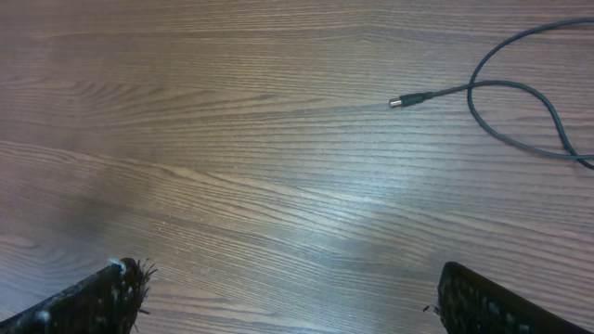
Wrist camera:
The spot at (51, 45) is at a depth of 55.0cm.
The spot at (469, 195) is at a depth of 33.7cm.
The spot at (282, 185) is at a depth of 39.8cm.
The spot at (515, 220) is at a depth of 32.1cm.
The spot at (372, 192) is at a depth of 36.5cm.
The spot at (458, 76) is at a depth of 35.4cm.
